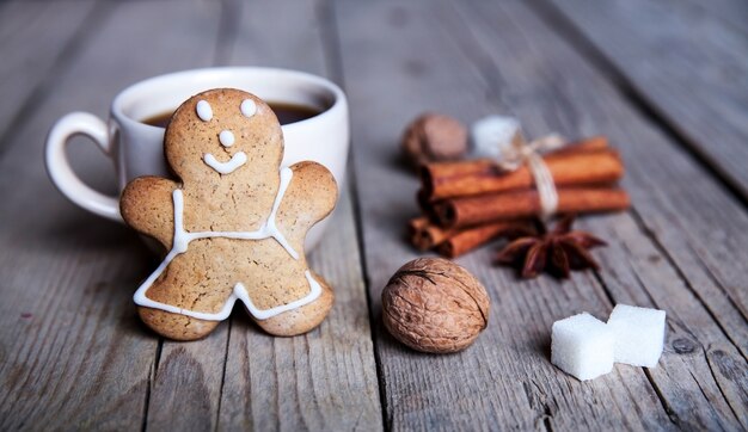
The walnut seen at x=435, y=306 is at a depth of 15.9 inches.
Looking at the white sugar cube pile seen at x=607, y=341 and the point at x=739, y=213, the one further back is the point at x=739, y=213.
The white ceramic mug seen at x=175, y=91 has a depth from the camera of 18.5 inches.
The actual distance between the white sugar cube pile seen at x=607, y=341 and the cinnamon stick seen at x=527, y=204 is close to 4.6 inches.
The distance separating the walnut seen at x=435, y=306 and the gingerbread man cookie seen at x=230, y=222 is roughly 2.9 inches.
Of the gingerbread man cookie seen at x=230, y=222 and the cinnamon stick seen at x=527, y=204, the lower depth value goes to the gingerbread man cookie.
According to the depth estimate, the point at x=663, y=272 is 18.5 inches from the camera.
